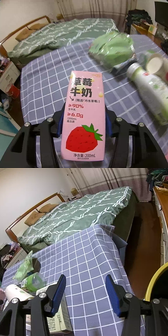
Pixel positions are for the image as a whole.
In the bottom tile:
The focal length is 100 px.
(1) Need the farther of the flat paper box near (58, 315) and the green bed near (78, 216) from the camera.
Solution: That's the green bed.
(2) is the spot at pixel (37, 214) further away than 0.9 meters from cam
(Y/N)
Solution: Y.
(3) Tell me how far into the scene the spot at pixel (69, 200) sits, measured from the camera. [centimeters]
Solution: Somewhere near 294.8 centimeters.
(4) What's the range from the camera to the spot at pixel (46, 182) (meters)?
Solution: Roughly 2.209 meters.
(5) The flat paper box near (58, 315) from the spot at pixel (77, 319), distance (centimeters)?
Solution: roughly 4.1 centimeters
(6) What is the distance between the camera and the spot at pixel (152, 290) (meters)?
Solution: Estimated at 0.180 meters.
